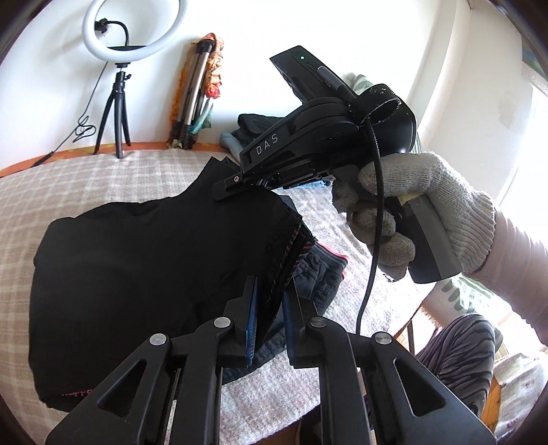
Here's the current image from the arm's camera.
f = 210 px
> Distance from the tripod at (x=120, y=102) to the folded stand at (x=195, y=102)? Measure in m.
Approximately 0.186 m
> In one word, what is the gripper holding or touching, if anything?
Garment
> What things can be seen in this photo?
A bed with a checked cover, a black garment, a ring light on a tripod, a folded stand, a gloved hand with a black handheld device, and some other clothes or fabric.
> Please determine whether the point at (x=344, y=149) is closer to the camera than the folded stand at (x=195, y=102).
Yes
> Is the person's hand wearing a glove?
Yes, a grey one.
